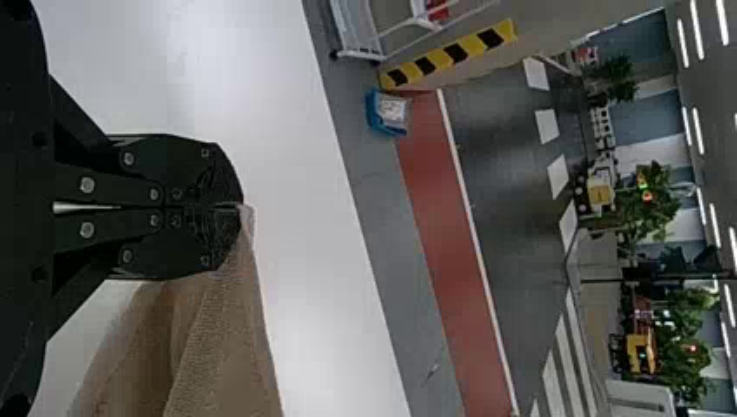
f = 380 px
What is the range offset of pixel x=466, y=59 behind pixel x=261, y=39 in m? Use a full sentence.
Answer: How much farther pixel x=466, y=59 is than pixel x=261, y=39 from the camera: 1.58 metres.
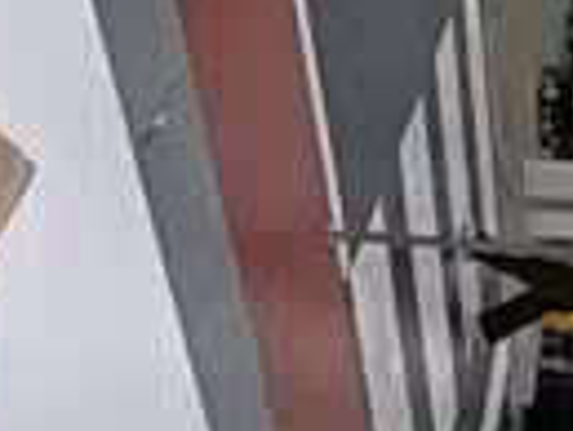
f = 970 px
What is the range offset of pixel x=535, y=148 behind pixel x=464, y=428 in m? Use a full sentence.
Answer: How much farther pixel x=535, y=148 is than pixel x=464, y=428 from the camera: 2.74 metres.
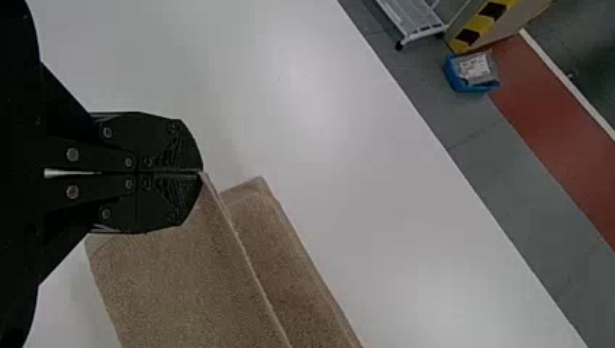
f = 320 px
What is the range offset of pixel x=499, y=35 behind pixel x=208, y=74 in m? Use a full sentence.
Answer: How much farther pixel x=499, y=35 is than pixel x=208, y=74 from the camera: 1.74 metres.
